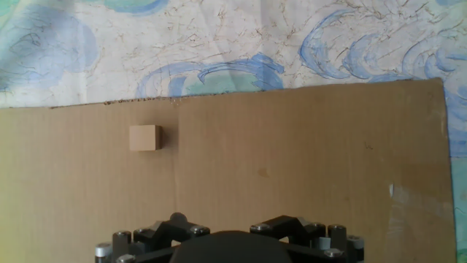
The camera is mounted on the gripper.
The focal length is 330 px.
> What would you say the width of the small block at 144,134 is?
roughly 3.9 centimeters
